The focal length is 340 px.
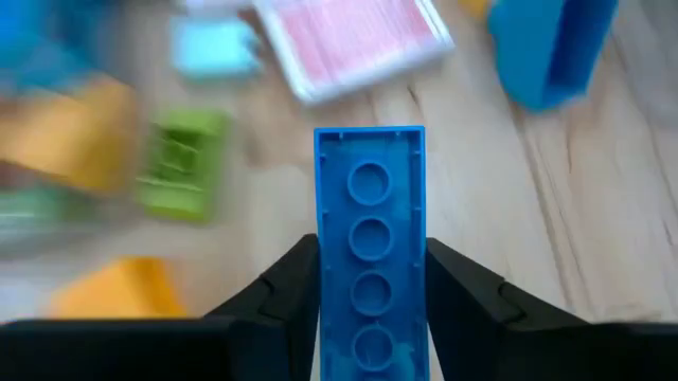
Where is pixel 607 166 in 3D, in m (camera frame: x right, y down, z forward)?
(0.150, -0.015, 0.190)

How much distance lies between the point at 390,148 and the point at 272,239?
11.0 centimetres

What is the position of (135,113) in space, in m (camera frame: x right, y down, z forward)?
(-0.120, -0.047, 0.202)

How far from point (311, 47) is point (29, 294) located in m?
0.201

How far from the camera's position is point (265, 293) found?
0.068 metres

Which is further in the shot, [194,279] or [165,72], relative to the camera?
[165,72]

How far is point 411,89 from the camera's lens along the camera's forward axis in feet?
0.663

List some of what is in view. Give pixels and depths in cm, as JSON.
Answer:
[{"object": "smeared green brick", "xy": [183, 165], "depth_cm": 17.3}, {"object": "blue brick", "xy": [371, 243], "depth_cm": 9.4}]

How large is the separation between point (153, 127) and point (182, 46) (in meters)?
0.050

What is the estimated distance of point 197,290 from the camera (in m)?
0.180

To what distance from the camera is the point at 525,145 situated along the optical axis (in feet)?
0.636

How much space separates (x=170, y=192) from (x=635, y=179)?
0.249m

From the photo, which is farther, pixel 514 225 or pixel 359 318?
pixel 514 225

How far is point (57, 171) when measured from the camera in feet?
0.520

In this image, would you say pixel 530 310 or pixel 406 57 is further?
pixel 406 57

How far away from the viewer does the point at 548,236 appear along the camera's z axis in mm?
183

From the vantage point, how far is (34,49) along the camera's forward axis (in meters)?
0.152

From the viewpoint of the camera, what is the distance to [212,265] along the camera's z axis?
183 millimetres
